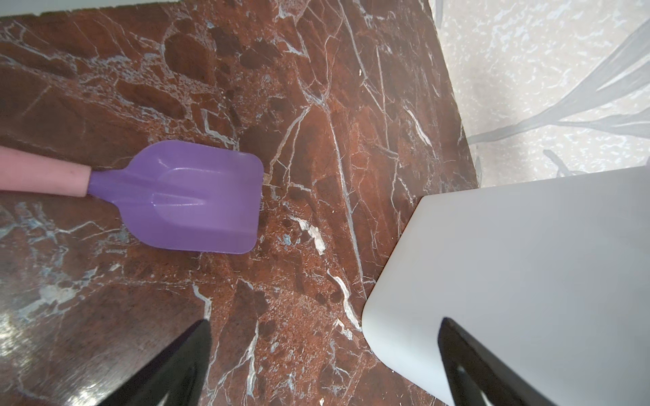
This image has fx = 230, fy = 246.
width of the purple scoop? Answer: 69 millimetres
